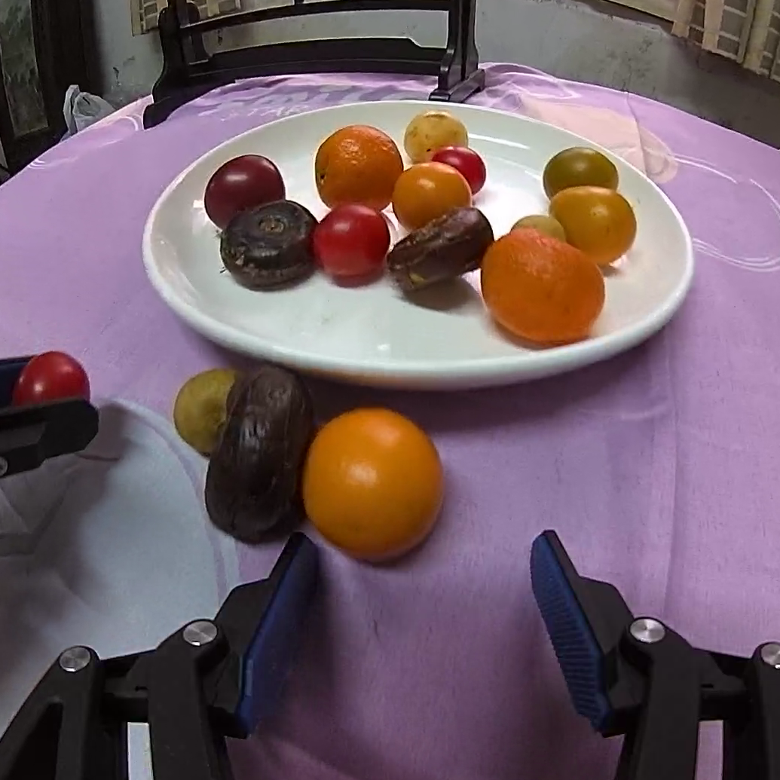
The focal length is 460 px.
So which is further, the orange at <371, 474> or the yellow-green fruit at <200, 406>? Tell me briefly.
The yellow-green fruit lies farther out.
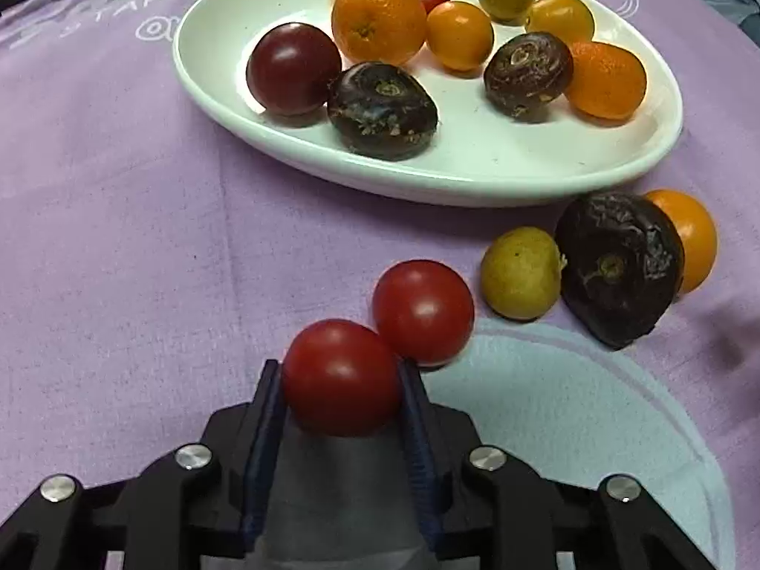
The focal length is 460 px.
So which is further, the white plate at <484, 157> or the yellow fruit at <521, 264>? Tell me briefly.
The white plate lies farther out.
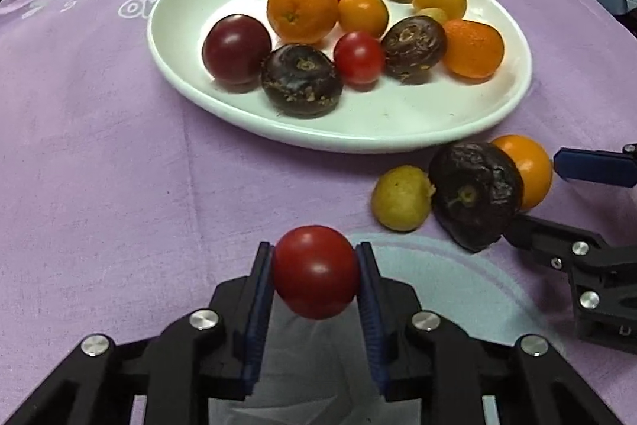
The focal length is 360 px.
So which is further, the yellow fruit at <403, 193> or the white plate at <393, 115>? Tell me briefly.
The white plate lies farther out.
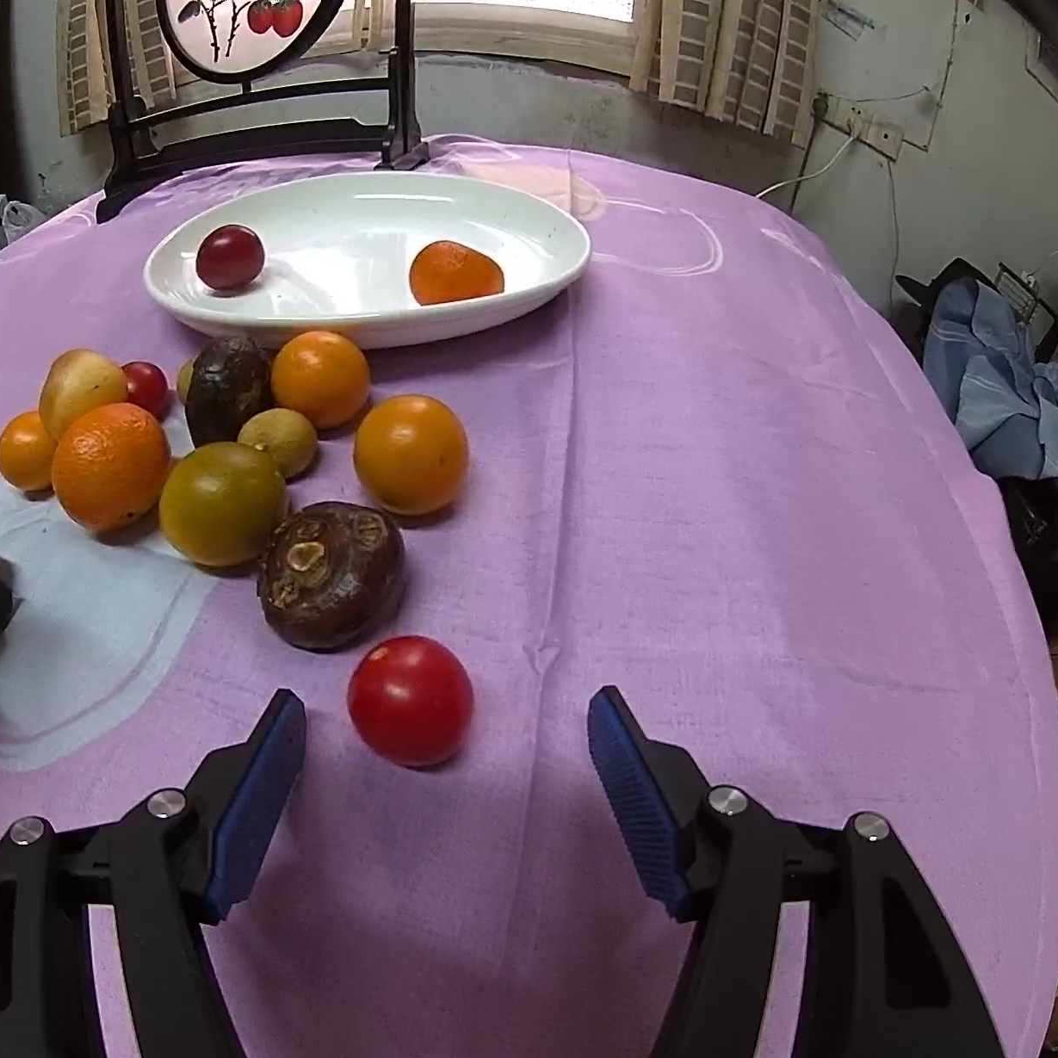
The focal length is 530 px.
So which is further, the white oval plate at <339, 238> or the small orange fruit at <110, 464>? Tell me briefly.
The white oval plate lies farther out.
